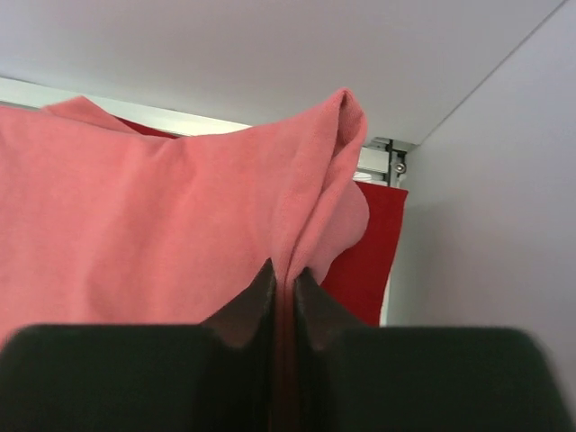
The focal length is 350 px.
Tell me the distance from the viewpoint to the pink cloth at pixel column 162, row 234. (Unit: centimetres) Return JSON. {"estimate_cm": 19.0}
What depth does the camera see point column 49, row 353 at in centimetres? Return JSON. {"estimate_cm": 3.2}
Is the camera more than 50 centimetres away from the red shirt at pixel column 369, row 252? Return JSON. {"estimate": false}
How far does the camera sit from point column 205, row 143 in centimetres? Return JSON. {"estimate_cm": 20.7}
